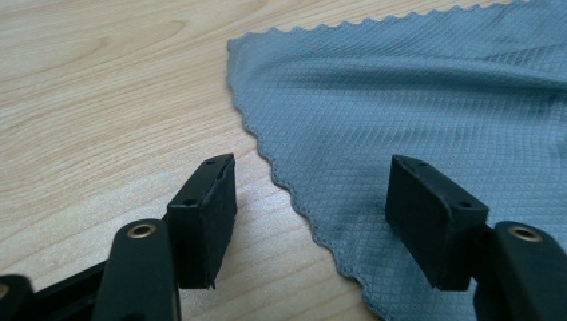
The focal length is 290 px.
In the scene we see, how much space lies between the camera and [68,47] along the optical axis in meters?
0.153

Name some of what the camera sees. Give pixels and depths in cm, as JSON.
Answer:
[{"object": "cloth", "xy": [413, 100], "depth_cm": 13.3}]

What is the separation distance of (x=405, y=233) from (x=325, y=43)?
112 millimetres

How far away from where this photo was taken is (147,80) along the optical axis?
14.1 centimetres

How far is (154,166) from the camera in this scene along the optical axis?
4.59 inches

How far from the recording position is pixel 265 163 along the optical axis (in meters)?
0.118

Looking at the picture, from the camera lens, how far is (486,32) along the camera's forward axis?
0.160 m

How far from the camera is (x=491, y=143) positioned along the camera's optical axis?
0.121 m

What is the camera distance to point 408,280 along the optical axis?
8.5 centimetres

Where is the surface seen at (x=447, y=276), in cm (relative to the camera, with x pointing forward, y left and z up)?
(6.6, -3.8, -2.7)

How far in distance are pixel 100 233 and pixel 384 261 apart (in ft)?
0.322

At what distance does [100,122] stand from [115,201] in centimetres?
4.1

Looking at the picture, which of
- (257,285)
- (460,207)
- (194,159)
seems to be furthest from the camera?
(194,159)

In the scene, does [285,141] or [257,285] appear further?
[285,141]

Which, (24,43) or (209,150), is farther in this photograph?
(24,43)

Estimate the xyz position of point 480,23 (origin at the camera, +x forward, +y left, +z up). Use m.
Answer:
(0.165, -0.114, 0.078)

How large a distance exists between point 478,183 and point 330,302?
0.064 meters

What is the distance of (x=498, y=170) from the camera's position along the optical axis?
0.110 meters
